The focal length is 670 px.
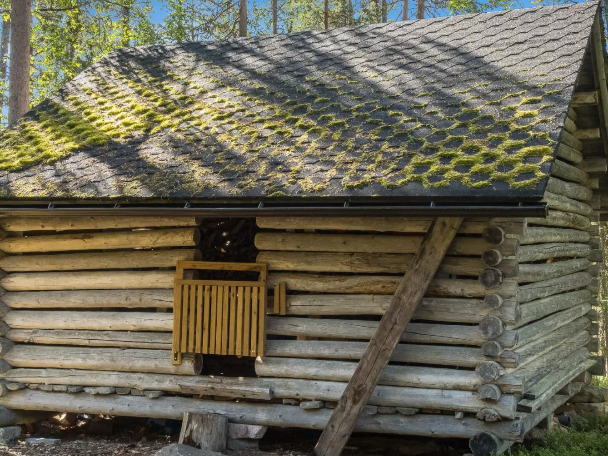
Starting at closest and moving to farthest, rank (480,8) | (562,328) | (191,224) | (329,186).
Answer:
(329,186) < (191,224) < (562,328) < (480,8)

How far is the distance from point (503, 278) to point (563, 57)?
293 cm

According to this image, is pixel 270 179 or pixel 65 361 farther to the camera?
pixel 65 361

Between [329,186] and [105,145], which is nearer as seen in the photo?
[329,186]

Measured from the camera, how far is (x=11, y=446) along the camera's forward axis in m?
8.14

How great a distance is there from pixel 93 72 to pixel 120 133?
316cm

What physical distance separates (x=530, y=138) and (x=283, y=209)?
249 cm

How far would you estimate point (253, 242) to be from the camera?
9051 millimetres

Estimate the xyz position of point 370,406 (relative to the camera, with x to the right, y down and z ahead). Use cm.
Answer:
(72, 194, 734)

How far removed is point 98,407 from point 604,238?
16.4 metres

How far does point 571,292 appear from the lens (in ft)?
33.0

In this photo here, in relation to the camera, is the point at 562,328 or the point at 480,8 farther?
the point at 480,8

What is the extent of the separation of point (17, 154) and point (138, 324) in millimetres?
2889

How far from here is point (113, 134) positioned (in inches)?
351

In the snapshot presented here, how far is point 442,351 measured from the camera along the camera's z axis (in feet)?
23.4

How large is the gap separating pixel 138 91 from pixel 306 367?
17.0ft

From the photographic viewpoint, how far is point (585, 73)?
872cm

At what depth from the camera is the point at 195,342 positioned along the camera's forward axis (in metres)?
7.85

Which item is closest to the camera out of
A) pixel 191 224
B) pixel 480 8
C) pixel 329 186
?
pixel 329 186

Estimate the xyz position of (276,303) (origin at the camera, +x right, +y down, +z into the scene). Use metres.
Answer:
(-0.32, 0.86, 7.68)

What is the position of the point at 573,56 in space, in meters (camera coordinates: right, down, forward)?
(3.14, -2.00, 7.89)

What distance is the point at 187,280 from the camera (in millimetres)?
7859

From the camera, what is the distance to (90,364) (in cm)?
836
